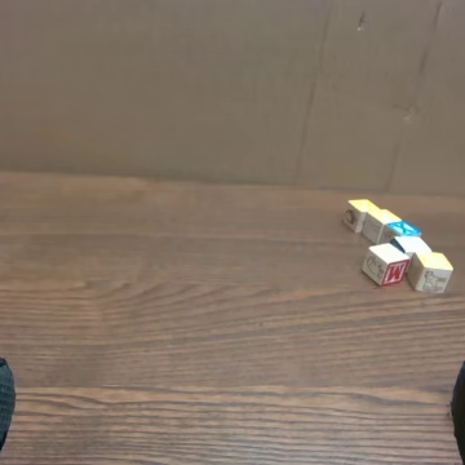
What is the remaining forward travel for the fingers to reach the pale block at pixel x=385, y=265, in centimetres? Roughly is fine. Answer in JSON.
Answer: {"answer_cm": 29}
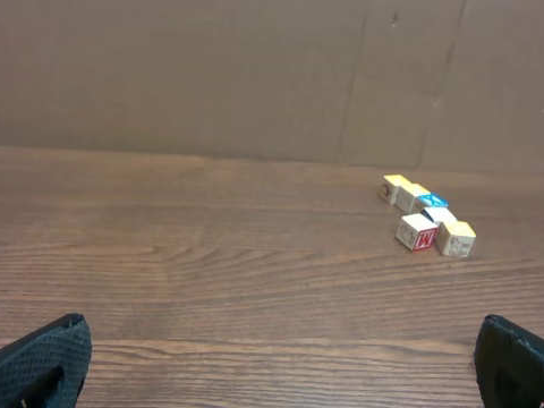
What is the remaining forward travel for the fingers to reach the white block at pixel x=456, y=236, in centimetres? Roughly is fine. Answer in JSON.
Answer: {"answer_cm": 28}
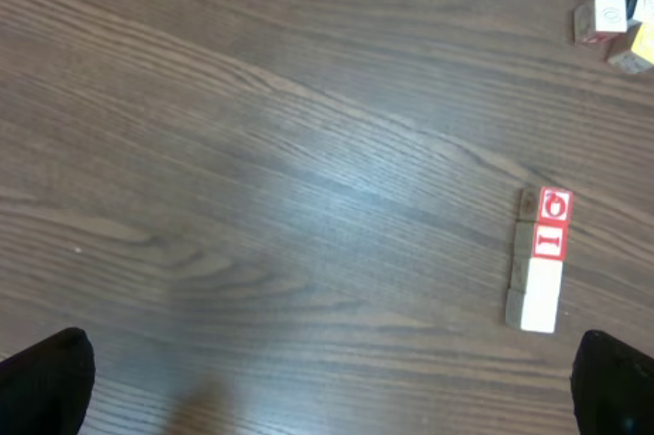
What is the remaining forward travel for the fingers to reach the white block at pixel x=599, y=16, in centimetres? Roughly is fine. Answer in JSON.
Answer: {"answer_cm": 36}
